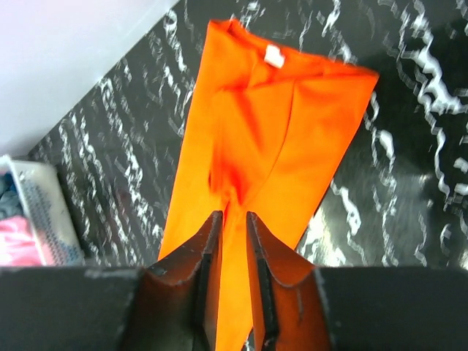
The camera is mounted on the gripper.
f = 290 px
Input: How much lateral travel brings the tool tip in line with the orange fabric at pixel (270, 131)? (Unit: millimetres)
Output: right by 43
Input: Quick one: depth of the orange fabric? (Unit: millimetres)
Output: 339
